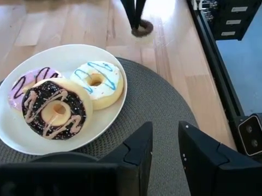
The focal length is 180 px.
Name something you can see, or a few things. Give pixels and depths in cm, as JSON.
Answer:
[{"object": "chocolate donut", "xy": [55, 110], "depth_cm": 23.3}, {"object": "white plate", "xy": [7, 131], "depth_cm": 25.7}, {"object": "pink donut", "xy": [26, 84], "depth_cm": 28.1}, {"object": "white donut", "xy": [98, 83], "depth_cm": 28.8}]

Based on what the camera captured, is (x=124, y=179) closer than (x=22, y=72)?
Yes

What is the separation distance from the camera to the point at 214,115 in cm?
25.9

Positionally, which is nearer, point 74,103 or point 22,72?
point 74,103

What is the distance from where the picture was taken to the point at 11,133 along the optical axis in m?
0.256

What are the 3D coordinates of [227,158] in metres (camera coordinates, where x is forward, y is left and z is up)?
(0.059, -0.034, -0.022)

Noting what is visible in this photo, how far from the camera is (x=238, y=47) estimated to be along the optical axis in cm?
144.0

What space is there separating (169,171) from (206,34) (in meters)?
0.284

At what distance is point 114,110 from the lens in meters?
0.255

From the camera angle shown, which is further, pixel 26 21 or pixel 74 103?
pixel 26 21

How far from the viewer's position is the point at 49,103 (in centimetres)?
22.6

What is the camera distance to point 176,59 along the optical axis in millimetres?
326

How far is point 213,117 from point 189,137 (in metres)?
0.197

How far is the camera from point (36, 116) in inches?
9.02

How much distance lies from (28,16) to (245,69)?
1.433 metres

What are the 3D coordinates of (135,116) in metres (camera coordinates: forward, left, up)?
(0.268, -0.008, -0.028)

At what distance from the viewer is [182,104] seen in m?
0.271

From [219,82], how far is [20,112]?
1.013 feet
